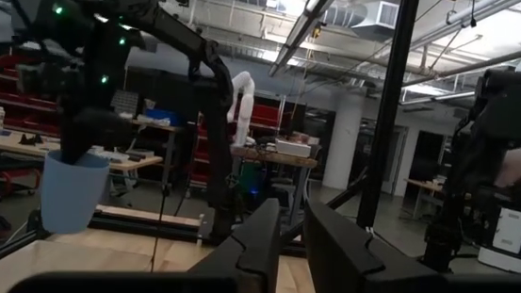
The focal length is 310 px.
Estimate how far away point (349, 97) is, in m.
5.092
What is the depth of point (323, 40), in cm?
466.9
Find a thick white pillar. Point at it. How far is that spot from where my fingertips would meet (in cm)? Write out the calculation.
Where the fingertips would meet: at (297, 216), depth: about 11.0 cm
Thick white pillar: at (350, 102), depth: about 508.8 cm
Forward = object depth - fingertip depth = 508.8 - 11.0 = 497.8 cm
Right of the fingertips: about 133.2 cm
Down from the fingertips: about -103.5 cm
Total distance = sqrt(forward^2 + right^2 + down^2) = sqrt(497.8^2 + 133.2^2 + (-103.5)^2) = 525.6 cm
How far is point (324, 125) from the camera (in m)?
5.086
